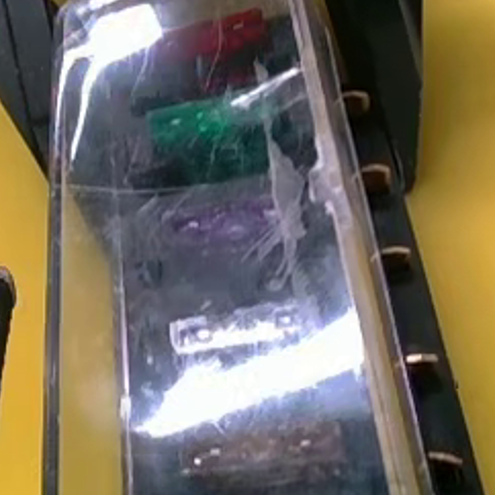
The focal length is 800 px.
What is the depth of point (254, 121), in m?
0.12
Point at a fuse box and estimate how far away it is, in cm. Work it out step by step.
Pixel: (361, 248)
Edges: (45, 363), (388, 284)
Span in pixels = sqrt((388 - 45)^2 + (363 - 284)^2) = 352 px
Real span ≈ 4.6 cm
Depth = focal length * real span / span in pixels = 800 * 4.6 / 352 = 10.5 cm
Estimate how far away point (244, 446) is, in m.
0.10
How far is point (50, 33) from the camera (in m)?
0.15
